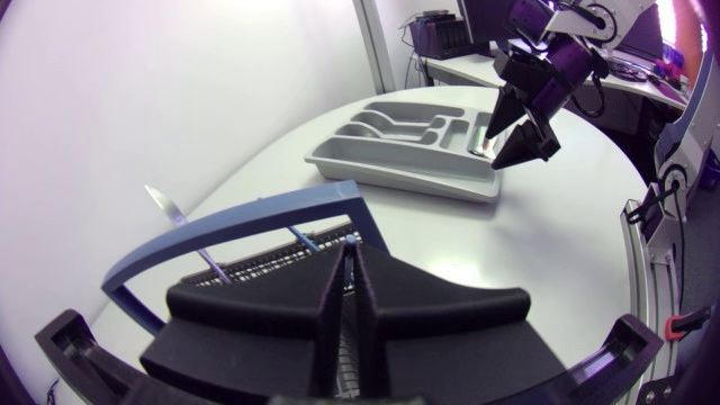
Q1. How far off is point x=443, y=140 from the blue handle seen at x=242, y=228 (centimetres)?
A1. 42.2 centimetres

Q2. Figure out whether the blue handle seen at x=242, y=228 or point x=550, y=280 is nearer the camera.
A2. the blue handle seen at x=242, y=228

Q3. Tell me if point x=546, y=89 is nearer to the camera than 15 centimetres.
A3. no

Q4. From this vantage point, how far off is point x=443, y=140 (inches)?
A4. 17.8 inches

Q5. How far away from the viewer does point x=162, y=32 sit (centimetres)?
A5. 41.6 centimetres

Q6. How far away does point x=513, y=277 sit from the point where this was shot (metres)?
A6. 0.246 metres

